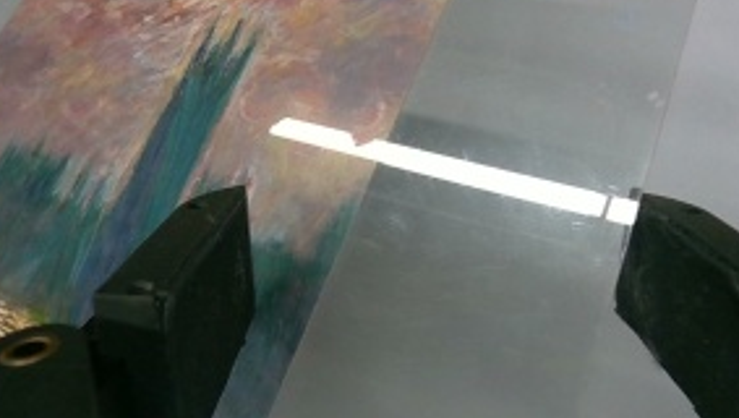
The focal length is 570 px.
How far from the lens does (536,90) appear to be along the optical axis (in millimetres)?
176

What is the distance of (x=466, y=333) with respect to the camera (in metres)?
0.159

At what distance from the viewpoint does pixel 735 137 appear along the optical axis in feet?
0.499

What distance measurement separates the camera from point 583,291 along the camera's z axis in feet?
0.489

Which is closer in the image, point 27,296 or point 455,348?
point 455,348

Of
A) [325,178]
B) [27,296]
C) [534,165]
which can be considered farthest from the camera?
[27,296]

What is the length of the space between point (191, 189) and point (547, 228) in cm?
12.3

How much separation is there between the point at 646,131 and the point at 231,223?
127 mm

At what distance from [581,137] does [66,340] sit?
14.4 cm

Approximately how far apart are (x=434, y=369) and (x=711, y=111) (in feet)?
0.351

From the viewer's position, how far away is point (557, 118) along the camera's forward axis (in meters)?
0.170

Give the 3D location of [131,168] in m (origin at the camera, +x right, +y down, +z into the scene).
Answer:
(-0.090, -0.015, 0.217)

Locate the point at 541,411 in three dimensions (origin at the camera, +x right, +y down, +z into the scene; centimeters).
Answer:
(4.4, 5.2, 14.6)

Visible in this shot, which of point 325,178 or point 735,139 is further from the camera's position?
point 325,178

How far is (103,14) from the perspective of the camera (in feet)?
0.842

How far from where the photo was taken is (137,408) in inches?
2.73

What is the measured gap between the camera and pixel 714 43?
16.3cm

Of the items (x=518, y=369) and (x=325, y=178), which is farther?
(x=325, y=178)

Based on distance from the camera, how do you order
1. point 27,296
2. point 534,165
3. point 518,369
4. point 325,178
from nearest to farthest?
point 518,369 < point 534,165 < point 325,178 < point 27,296

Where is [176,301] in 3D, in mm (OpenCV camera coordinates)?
(-23, 11, 69)

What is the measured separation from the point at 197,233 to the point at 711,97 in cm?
14.8

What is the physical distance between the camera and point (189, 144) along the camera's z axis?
0.213 metres
